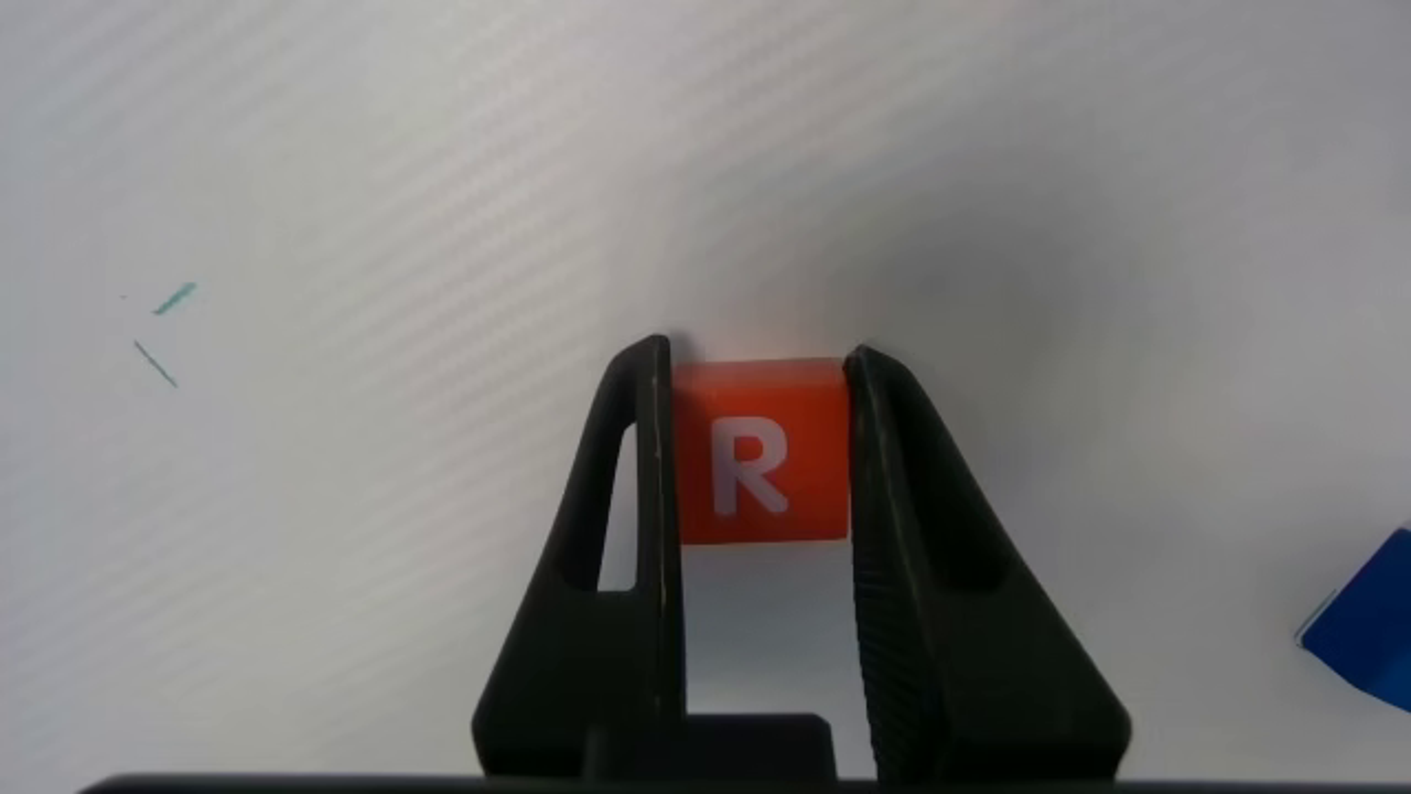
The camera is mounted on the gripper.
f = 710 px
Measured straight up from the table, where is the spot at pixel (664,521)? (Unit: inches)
1.6 in
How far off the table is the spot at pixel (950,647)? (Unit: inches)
2.5 in
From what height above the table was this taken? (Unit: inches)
4.9 in
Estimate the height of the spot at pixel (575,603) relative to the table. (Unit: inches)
2.2 in
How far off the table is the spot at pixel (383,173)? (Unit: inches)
0.0 in
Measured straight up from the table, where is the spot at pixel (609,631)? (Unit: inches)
2.3 in
